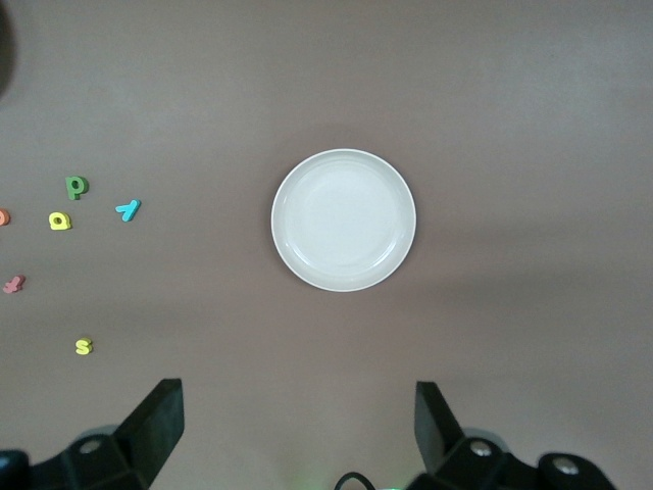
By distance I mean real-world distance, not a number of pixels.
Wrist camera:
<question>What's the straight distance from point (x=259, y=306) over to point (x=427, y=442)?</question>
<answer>0.486 m</answer>
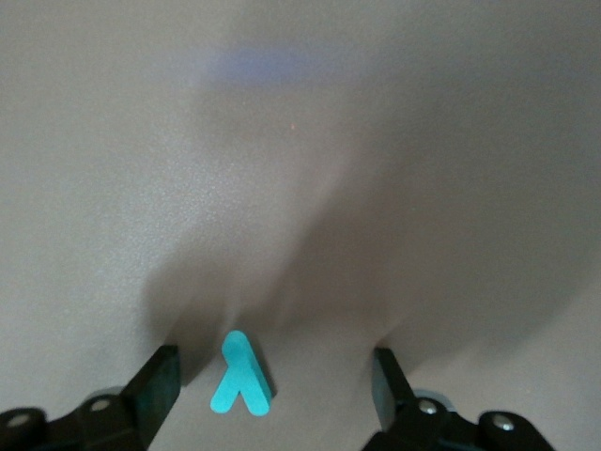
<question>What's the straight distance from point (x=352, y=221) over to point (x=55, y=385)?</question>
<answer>0.143 m</answer>
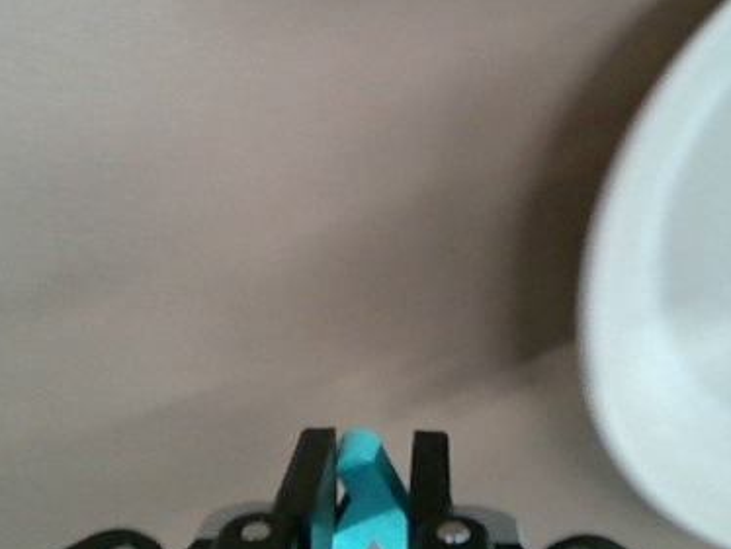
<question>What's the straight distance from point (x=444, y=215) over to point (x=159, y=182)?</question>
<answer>0.071 m</answer>
